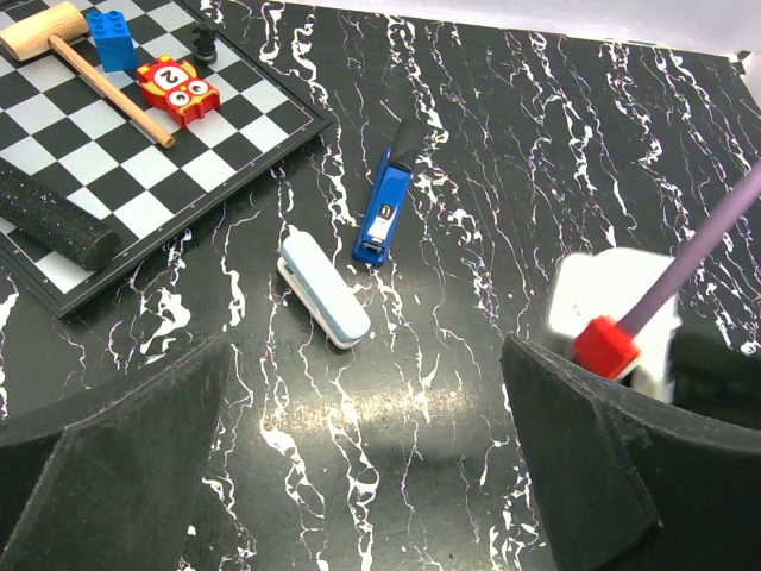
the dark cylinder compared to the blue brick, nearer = The dark cylinder
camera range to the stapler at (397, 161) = 444mm
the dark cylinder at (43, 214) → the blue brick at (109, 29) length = 203mm
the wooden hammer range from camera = 433mm
